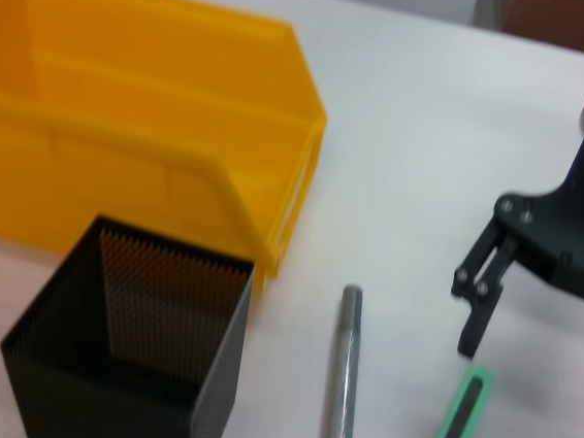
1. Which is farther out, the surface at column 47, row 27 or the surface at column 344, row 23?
surface at column 344, row 23
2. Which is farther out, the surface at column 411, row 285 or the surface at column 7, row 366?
surface at column 411, row 285
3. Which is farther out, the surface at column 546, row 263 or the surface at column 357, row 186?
surface at column 357, row 186
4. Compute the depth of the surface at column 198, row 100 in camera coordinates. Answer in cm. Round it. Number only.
43
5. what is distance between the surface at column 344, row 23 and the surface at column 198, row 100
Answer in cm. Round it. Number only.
29
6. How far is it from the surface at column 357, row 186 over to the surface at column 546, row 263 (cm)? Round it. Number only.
23
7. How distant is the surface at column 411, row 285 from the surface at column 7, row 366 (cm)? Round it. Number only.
26
